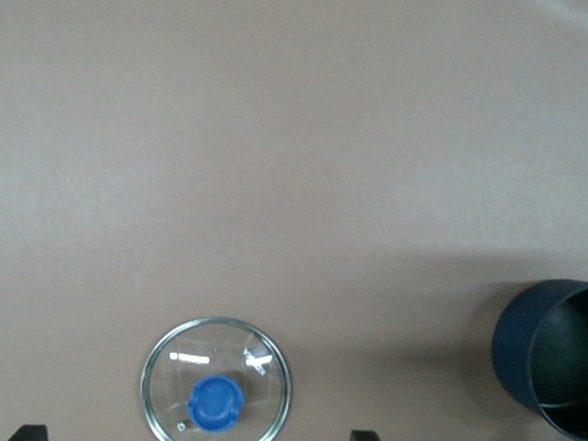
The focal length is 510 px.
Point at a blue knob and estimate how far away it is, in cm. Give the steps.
Position in the image: (217, 399)
Opposite edges: (206, 430), (224, 377)
Apparent span = sqrt((224 - 206)^2 + (430 - 377)^2) = 56 px
Actual span ≈ 5.9 cm
Depth = focal length * actual span / apparent span = 510 * 5.9 / 56 = 53.7 cm
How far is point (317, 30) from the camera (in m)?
0.569
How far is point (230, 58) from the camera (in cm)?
56.9
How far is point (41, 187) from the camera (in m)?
0.573
